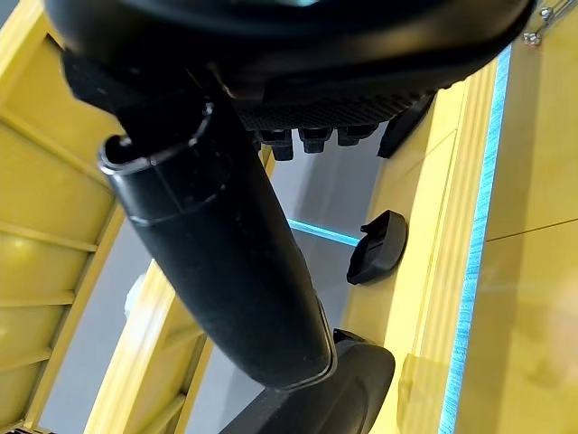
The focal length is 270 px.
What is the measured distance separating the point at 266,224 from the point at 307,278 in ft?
0.095

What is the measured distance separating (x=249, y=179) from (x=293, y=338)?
5.6cm

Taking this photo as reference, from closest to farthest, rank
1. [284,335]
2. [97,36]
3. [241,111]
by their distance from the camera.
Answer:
[97,36] → [241,111] → [284,335]

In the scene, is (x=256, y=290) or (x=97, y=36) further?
(x=256, y=290)

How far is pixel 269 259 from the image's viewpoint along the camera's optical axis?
0.078m

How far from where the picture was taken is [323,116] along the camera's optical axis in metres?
0.073

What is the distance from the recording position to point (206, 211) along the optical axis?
63 mm

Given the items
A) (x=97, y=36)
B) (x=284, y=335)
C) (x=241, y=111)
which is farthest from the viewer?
(x=284, y=335)

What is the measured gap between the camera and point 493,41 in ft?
0.164

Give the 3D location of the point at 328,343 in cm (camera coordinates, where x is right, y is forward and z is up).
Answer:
(1.6, 11.0, -4.7)

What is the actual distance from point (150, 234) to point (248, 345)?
0.047m

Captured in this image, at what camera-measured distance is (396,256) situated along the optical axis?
50.8cm

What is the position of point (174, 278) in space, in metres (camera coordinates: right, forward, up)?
(-0.031, 0.074, -0.014)

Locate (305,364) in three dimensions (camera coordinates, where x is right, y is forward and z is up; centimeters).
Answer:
(0.7, 10.2, -5.2)

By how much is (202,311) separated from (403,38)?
0.079m

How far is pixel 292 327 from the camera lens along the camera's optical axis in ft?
0.293

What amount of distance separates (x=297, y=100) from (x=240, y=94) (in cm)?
1.3

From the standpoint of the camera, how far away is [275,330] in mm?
87

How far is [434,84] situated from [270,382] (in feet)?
0.344

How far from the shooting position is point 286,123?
7.7 cm

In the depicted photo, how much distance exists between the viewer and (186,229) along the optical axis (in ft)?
0.209

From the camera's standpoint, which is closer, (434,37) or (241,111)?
(434,37)
